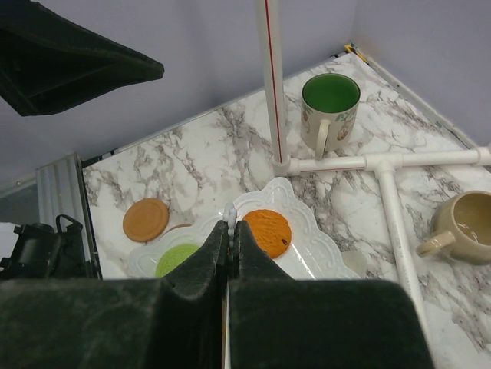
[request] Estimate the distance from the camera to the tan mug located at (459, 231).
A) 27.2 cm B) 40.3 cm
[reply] B
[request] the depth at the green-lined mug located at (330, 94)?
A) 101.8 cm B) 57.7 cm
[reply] B
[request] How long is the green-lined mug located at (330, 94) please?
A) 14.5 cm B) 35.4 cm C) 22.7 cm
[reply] A
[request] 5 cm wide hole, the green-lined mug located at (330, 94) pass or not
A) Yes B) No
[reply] B
